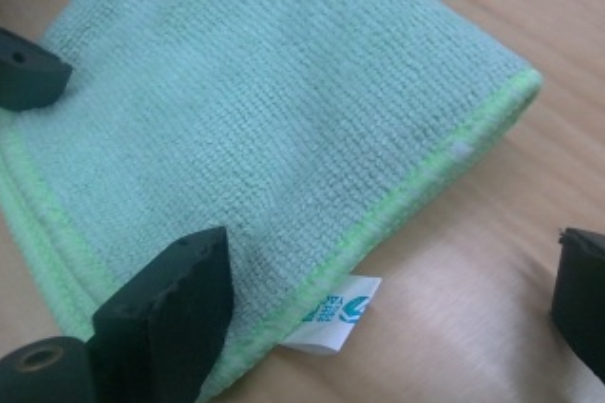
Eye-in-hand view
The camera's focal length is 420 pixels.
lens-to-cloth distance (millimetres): 100
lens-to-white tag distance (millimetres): 91
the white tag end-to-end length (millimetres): 26
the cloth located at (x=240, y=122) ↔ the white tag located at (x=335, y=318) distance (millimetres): 52
